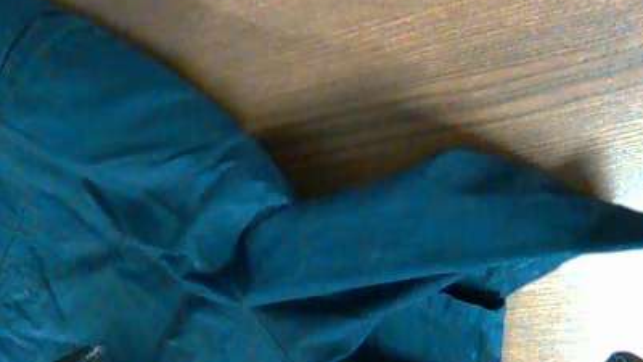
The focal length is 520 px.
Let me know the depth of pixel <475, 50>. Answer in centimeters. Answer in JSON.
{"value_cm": 28.9}
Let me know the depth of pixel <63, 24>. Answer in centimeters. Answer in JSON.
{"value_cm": 32.3}
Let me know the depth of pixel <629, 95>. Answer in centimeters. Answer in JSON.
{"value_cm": 27.1}
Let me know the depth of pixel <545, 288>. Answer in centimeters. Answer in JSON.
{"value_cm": 30.7}
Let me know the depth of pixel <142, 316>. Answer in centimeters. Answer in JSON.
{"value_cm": 35.9}
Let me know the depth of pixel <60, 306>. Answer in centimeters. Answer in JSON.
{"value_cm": 39.7}
